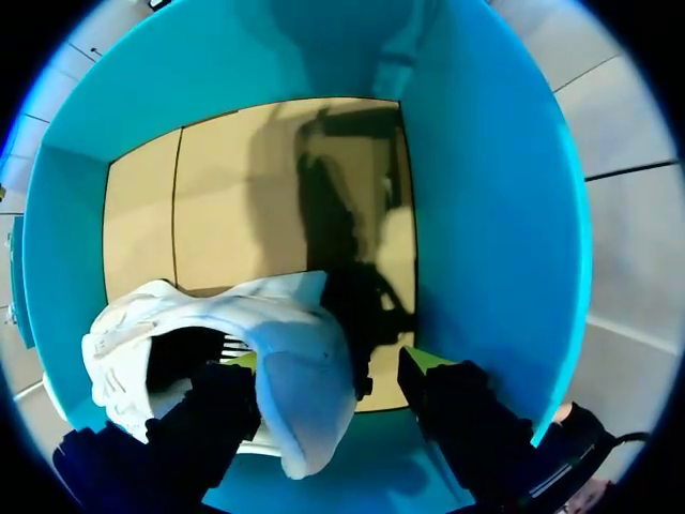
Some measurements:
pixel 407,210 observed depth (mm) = 169
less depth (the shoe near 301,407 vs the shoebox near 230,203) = shoe
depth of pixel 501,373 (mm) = 67
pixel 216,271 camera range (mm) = 168
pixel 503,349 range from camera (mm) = 68
